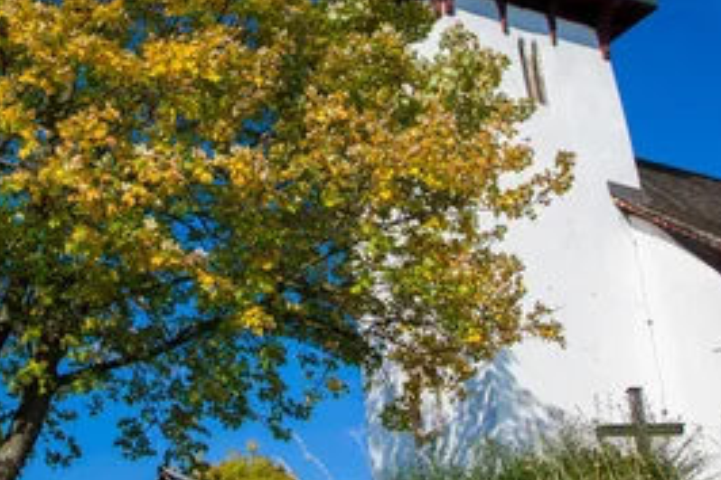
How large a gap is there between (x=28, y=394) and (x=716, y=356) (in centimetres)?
1525

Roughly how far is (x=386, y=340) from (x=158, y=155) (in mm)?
5126

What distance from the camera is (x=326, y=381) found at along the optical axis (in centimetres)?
1372

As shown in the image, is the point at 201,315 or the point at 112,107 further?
the point at 201,315

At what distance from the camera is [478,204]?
525 inches

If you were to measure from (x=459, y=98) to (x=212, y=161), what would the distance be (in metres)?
4.68

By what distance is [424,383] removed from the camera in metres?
14.7

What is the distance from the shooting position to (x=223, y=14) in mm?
13099

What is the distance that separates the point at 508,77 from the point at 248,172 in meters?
15.6

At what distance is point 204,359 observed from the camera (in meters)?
14.2

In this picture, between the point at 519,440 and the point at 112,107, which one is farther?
the point at 519,440

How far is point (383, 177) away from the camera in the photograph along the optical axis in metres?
11.4

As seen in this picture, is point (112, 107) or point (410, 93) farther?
point (410, 93)

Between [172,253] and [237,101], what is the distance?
7.36 ft

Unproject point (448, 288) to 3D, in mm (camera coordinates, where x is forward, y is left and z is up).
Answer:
(12308, -929, -517)

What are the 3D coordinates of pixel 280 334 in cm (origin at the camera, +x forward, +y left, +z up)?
(1413, 103, -120)

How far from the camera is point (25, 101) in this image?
39.9 feet

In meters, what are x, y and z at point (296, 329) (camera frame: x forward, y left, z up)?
(14.18, 0.82, -1.13)

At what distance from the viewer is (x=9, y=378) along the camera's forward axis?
13206 millimetres

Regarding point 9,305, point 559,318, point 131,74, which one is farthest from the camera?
point 559,318

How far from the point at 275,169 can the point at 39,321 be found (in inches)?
135

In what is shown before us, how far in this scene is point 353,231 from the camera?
1264 centimetres

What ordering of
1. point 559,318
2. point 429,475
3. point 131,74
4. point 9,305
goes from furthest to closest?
point 559,318, point 429,475, point 9,305, point 131,74
